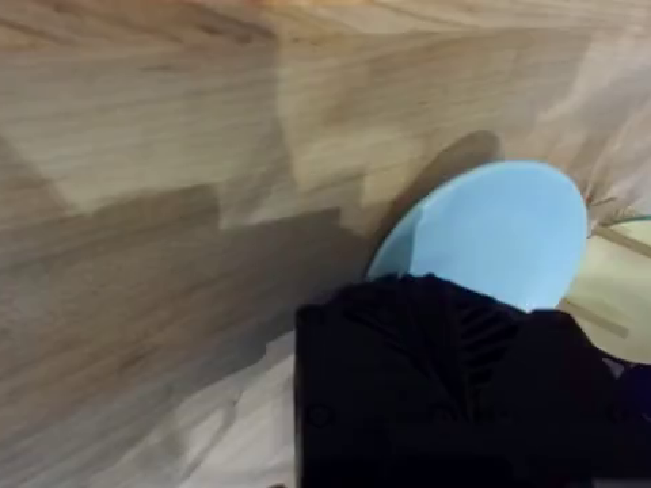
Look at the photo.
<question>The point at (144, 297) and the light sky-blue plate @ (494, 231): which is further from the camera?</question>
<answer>light sky-blue plate @ (494, 231)</answer>
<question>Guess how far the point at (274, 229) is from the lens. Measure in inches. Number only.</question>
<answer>5.9</answer>
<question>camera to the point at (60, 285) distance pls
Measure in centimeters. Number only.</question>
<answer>10.5</answer>
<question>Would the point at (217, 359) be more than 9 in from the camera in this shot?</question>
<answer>No.</answer>
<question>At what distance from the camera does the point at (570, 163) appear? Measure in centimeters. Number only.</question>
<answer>33.6</answer>
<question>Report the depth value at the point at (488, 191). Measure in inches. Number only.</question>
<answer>8.2</answer>
